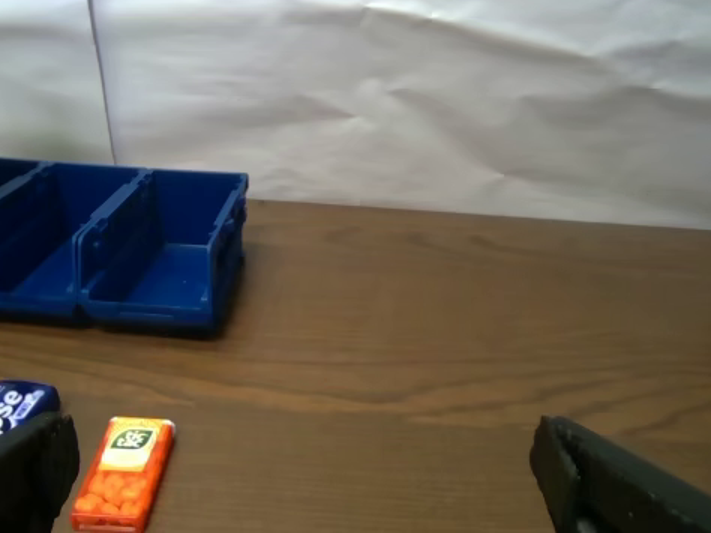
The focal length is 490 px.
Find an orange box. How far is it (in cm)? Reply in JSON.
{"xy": [120, 487], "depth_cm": 25.3}
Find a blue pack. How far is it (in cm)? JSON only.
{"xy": [17, 400], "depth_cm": 28.6}
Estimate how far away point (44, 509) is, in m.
0.085
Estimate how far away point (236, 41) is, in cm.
52.1
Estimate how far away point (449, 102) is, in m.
0.545
